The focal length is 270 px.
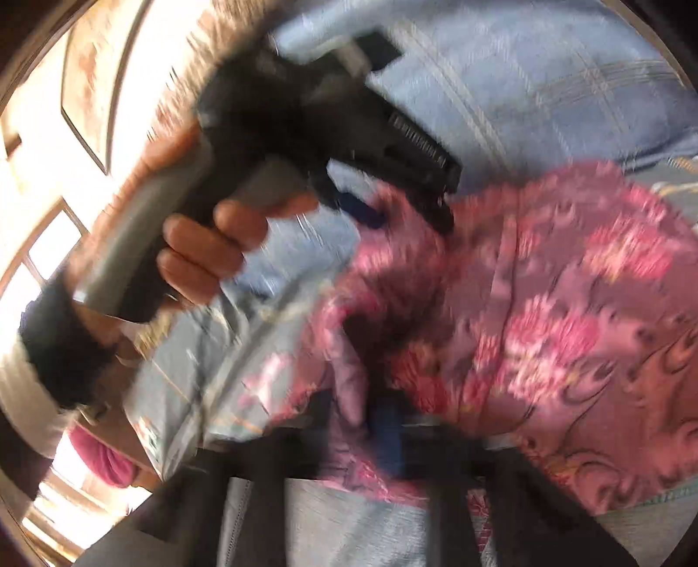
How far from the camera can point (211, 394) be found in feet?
1.444

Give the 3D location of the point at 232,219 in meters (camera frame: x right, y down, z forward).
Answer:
(-0.049, -0.032, 0.099)

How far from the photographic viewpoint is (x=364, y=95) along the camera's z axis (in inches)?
3.76

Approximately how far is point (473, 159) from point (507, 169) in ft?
0.137

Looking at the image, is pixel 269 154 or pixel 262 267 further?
pixel 262 267

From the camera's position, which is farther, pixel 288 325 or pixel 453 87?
pixel 288 325

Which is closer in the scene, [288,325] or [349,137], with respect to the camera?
[349,137]

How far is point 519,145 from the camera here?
22.2 cm

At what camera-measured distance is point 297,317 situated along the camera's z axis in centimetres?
41.3

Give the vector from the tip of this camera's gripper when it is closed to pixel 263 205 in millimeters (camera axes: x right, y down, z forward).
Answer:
(-41, -78, -19)

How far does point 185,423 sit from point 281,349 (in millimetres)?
298

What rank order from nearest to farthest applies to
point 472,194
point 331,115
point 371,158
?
point 331,115 → point 371,158 → point 472,194

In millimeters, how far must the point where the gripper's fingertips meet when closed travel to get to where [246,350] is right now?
385

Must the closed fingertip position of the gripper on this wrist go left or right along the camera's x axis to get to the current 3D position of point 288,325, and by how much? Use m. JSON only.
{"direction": "left", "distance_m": 0.102}

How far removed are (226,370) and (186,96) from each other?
547 mm

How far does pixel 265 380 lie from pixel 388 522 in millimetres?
267

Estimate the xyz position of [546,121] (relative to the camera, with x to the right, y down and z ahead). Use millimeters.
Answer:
(213, -192, 187)

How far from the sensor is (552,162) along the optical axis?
21.2 cm

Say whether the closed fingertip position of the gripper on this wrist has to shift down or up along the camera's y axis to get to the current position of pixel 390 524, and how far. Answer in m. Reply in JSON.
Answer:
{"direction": "down", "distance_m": 0.120}

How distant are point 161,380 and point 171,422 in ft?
0.451

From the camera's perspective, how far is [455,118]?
244mm

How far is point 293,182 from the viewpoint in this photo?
0.385 feet

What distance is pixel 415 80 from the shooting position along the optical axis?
0.235m

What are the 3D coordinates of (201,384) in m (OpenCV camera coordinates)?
(-0.319, 0.186, 0.485)

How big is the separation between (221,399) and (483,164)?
0.526 meters

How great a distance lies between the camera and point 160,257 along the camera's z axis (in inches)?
3.35

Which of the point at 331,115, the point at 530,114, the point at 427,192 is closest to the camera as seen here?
the point at 331,115
